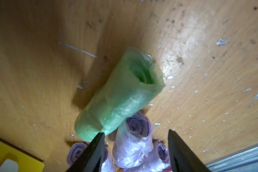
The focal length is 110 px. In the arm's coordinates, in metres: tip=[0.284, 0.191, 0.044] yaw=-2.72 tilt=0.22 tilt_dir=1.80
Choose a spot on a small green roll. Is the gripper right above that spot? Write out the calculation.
Small green roll: at (119, 94)
Where the gripper would land: (136, 101)
Offset right in the image ≈ -0.012 m
Offset up in the image ≈ 0.040 m
Image right, in the arm's axes = (cos(yaw), sin(yaw)) = (cos(-2.72), sin(-2.72)) = (-0.912, -0.409)
Image up, in the arm's axes = (-sin(yaw), cos(yaw)) = (0.409, -0.912)
Move = offset right * image right + offset up * image up = -0.012 * (-0.912, -0.409) + 0.040 * (0.409, -0.912) = (0.027, -0.032) m
Goal = tip + move = (0.284, 0.191) + (0.027, -0.032) = (0.311, 0.159) m
Length of the move = sqrt(0.027^2 + (-0.032)^2) = 0.042 m
Lined up (within 0.02 m)? 0.042 >= 0.02, so no
